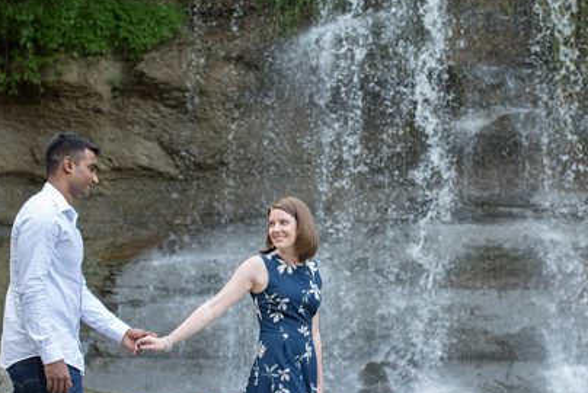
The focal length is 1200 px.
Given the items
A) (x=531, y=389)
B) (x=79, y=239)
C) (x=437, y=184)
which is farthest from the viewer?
(x=437, y=184)

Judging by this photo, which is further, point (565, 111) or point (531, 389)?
point (565, 111)

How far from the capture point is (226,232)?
1412cm

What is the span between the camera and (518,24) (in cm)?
1481

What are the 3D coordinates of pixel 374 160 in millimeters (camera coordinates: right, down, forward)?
(971, -428, 14317)

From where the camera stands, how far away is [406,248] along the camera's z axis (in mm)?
13238

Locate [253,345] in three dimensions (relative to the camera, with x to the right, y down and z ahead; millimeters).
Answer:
(-407, 1528, 12322)

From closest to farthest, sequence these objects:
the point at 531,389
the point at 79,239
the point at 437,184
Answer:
1. the point at 79,239
2. the point at 531,389
3. the point at 437,184

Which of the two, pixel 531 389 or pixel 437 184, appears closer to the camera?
pixel 531 389

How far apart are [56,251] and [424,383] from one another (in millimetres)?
7913

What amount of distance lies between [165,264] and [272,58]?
3123 mm

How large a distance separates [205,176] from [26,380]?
33.6ft

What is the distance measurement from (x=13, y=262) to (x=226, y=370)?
791 cm

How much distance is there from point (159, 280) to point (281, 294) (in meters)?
8.51

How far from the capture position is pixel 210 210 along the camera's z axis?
14.4 meters

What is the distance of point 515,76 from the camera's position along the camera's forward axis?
14632 millimetres

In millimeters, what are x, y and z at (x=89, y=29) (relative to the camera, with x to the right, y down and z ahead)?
(-2553, -2085, 15032)

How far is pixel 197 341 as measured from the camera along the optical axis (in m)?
12.5

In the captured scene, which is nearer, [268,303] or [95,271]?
[268,303]

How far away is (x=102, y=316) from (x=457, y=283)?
8.47 meters

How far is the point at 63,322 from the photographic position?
4.45m

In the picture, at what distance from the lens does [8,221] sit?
14.3m

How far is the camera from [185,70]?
587 inches
